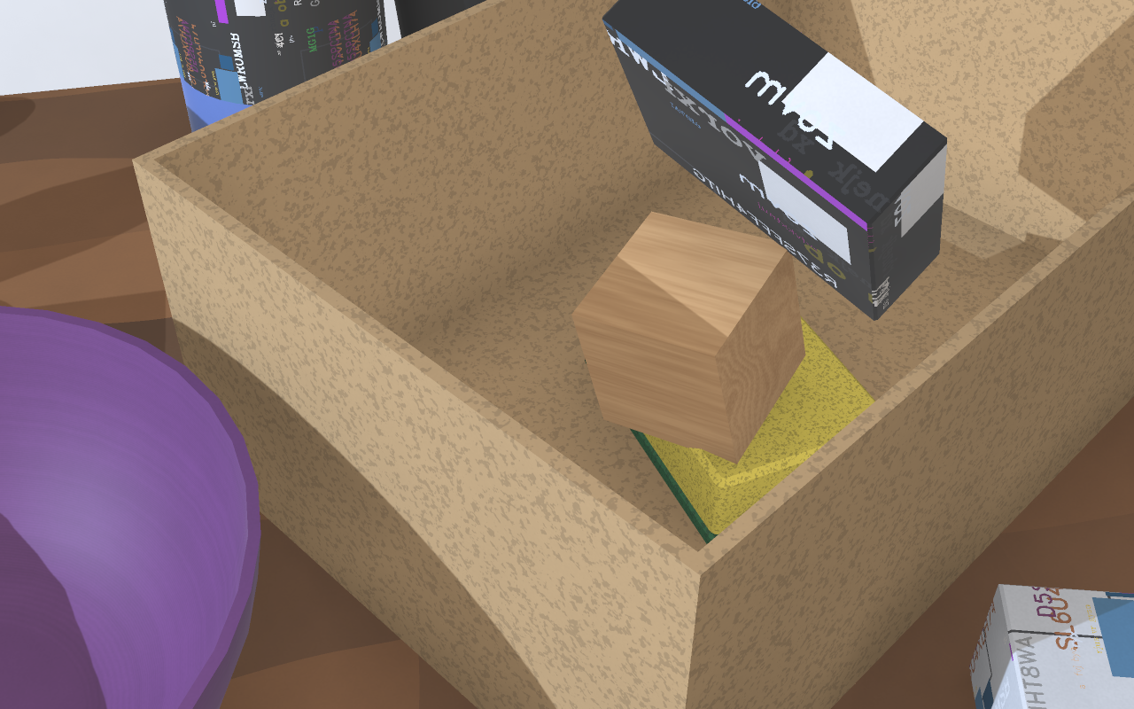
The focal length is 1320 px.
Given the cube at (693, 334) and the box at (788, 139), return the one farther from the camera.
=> The cube
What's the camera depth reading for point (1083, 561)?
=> 40.7 cm
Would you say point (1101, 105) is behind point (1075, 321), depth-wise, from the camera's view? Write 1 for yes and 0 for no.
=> 1
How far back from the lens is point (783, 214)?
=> 35.1 cm
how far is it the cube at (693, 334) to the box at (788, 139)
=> 7.3 cm
